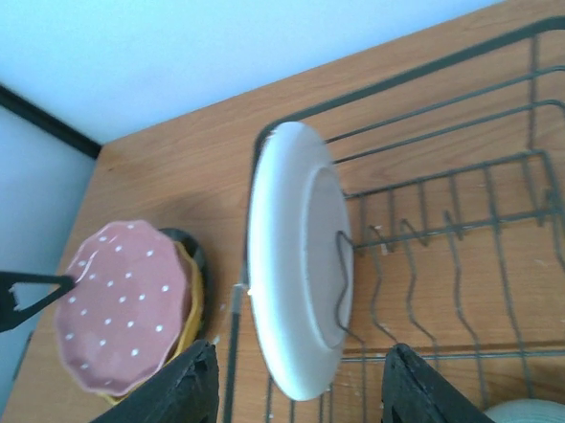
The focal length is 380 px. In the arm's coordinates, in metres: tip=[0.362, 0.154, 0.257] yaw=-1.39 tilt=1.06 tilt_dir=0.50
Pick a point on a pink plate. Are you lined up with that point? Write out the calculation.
Pink plate: pixel (119, 322)
Going straight down, the gripper lands at: (462, 404)
Offset right in the picture: about -0.355 m
Offset up in the picture: about 0.093 m
Picture right, in the arm's axes = (cos(yaw), sin(yaw)) = (cos(-1.39), sin(-1.39)) = (0.180, -0.984)
Picture up, in the arm's axes = (-sin(yaw), cos(yaw)) = (0.984, 0.180)
Move = offset right * picture right + offset up * picture up = -0.355 * (0.180, -0.984) + 0.093 * (0.984, 0.180) = (0.028, 0.366) m
New position = tip + move = (0.362, 0.154) + (0.028, 0.366) = (0.390, 0.520) m
Distance to move = sqrt(0.028^2 + 0.366^2) = 0.367 m
Lined up (within 0.02 m)? 0.367 >= 0.02, so no
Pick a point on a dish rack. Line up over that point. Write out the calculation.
Dish rack: pixel (476, 241)
Going straight down, the gripper lands at: (462, 404)
Offset right in the picture: about 0.037 m
Offset up in the picture: about 0.128 m
Picture right, in the arm's axes = (cos(yaw), sin(yaw)) = (cos(-1.39), sin(-1.39)) = (0.180, -0.984)
Picture up, in the arm's axes = (-sin(yaw), cos(yaw)) = (0.984, 0.180)
Move = offset right * picture right + offset up * picture up = 0.037 * (0.180, -0.984) + 0.128 * (0.984, 0.180) = (0.133, -0.013) m
New position = tip + move = (0.362, 0.154) + (0.133, -0.013) = (0.495, 0.141) m
Distance to move = sqrt(0.133^2 + (-0.013)^2) = 0.134 m
Lined up before the move (within 0.02 m)? 0.134 >= 0.02, so no
